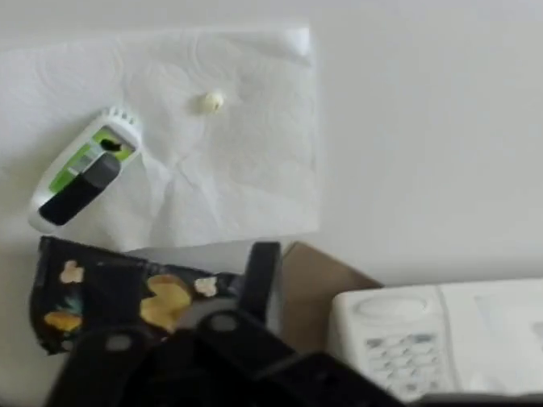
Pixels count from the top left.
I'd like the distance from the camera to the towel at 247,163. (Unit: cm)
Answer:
48.8
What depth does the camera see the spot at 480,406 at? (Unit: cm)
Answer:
9.2
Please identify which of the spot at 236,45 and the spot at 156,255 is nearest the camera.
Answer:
spot at 236,45
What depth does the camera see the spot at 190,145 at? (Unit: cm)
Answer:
48.1
